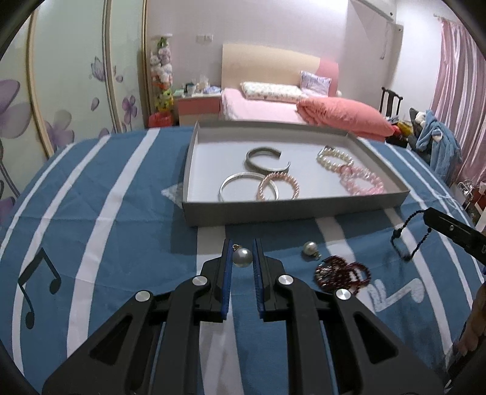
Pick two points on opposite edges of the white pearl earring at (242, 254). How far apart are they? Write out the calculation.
Real span ≈ 1.4 cm
Edge pixels: (242, 246), (242, 267)
Apparent span = 267 − 246 = 21 px
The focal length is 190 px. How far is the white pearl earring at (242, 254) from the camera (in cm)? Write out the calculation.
Depth = focal length × real span ÷ apparent span = 190 × 1.4 ÷ 21 = 12.7 cm
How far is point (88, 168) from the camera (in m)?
0.245
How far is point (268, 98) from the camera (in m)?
1.590
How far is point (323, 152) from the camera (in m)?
0.304
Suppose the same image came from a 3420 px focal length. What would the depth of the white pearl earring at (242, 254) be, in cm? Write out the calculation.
Depth = focal length × real span ÷ apparent span = 3420 × 1.4 ÷ 21 = 228.0 cm
